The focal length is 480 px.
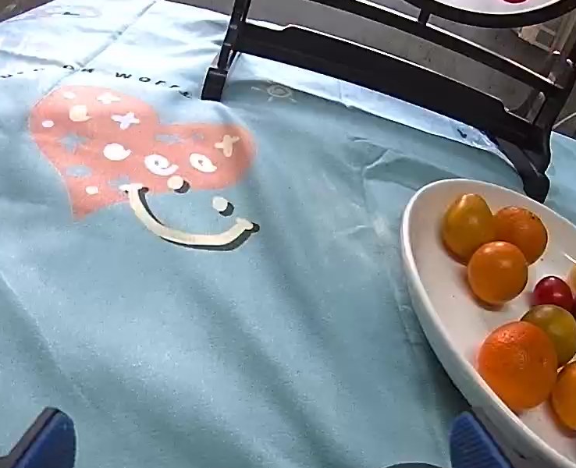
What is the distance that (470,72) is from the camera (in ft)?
3.47

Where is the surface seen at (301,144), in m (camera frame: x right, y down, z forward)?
(0.011, -0.068, 0.360)

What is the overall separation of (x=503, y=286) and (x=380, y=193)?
120 millimetres

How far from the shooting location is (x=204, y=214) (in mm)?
272

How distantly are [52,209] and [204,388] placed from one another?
0.421ft

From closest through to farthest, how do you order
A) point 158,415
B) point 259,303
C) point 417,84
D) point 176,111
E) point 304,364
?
point 158,415 < point 304,364 < point 259,303 < point 176,111 < point 417,84

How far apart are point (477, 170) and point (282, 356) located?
315mm

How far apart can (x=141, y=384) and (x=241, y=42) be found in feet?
1.17

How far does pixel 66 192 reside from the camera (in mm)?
245

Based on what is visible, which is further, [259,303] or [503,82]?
[503,82]

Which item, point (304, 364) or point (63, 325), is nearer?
point (63, 325)

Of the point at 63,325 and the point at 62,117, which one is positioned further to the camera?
the point at 62,117

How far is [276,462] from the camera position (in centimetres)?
17.0

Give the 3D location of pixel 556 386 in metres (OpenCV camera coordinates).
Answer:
(0.146, 0.078, 0.219)

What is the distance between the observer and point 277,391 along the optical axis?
0.20 metres

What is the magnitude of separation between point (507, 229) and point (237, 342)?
21.0 centimetres

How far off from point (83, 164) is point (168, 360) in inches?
5.60

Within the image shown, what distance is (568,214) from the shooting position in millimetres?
448

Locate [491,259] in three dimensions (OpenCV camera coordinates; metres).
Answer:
(0.125, 0.014, 0.276)

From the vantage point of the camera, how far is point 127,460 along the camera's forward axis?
153 mm

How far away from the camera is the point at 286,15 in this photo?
39.60 inches

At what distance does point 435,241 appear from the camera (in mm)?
303

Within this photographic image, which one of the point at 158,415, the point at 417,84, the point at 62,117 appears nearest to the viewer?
the point at 158,415
